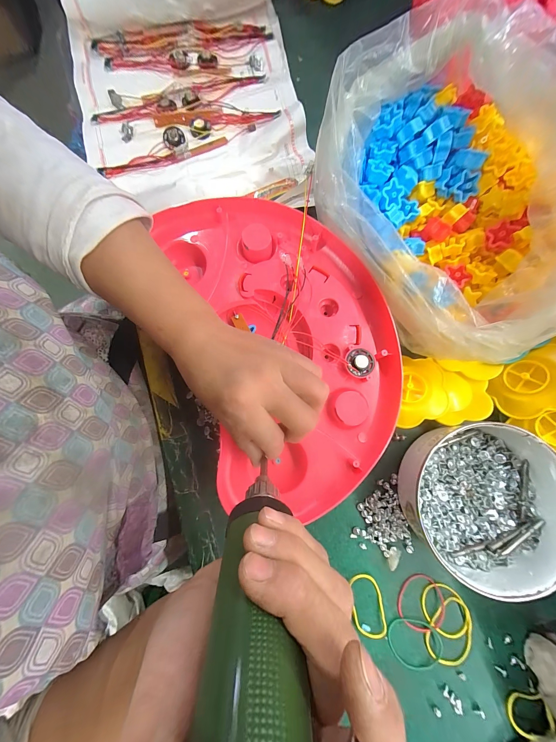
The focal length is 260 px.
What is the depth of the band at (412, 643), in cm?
25.7
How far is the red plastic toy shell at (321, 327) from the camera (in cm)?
27.8
